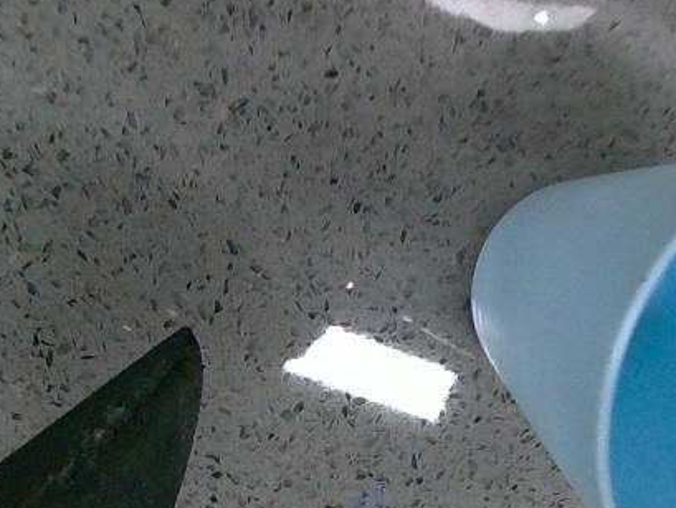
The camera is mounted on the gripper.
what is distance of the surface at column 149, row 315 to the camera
15.3 cm
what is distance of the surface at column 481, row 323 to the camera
15.1 cm
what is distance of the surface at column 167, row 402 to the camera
9.1 cm
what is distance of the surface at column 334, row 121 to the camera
15.4 cm
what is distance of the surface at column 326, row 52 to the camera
15.2 cm
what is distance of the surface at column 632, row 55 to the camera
16.4 cm
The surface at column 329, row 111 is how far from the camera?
15.4 cm
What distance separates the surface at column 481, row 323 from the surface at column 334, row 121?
5.8 cm
